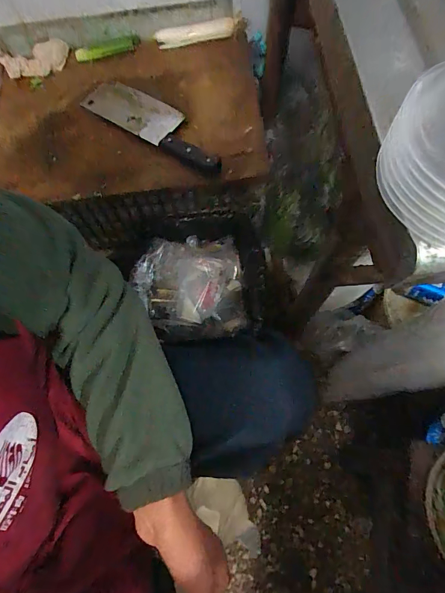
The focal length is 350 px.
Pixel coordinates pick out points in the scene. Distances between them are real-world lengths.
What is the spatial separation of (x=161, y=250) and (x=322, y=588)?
2.549 ft

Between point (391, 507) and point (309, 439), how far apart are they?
212mm

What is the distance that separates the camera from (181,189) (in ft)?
1.955

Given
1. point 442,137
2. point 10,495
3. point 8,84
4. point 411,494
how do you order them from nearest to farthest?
point 442,137 → point 10,495 → point 8,84 → point 411,494

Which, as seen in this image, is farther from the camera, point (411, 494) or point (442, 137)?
point (411, 494)

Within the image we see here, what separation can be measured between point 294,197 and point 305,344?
1.099 ft

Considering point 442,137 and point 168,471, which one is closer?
point 442,137

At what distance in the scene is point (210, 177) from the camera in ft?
1.869

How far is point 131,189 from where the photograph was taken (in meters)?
0.606

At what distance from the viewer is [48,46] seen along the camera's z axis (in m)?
0.631

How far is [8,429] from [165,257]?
39.6 cm

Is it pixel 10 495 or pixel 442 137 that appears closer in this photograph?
pixel 442 137

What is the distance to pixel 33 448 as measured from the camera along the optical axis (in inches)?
14.20

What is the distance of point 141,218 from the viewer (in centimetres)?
67.9

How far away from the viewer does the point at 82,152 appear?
60.7cm

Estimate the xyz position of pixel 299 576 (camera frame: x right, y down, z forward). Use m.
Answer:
(0.166, 0.600, 0.751)

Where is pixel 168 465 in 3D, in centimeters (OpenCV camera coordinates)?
(-5.5, 17.0, 35.2)

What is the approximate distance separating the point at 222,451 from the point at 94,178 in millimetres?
683

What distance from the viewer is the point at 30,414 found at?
0.356m

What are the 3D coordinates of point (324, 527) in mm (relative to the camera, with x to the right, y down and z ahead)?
(227, 516, 781)

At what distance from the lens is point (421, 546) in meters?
0.726

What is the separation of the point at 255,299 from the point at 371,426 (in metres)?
0.412

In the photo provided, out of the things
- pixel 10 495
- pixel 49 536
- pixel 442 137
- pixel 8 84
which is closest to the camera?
pixel 442 137
